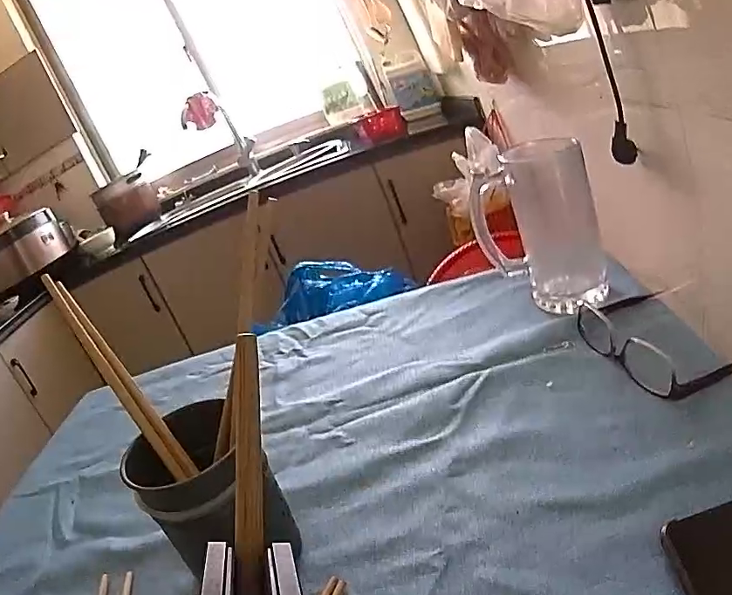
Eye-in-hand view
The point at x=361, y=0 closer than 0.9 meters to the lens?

No

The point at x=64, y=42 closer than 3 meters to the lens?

Yes

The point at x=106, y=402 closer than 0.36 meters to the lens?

No

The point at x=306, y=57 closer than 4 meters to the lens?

Yes

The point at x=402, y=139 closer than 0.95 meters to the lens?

No

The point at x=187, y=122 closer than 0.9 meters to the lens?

No

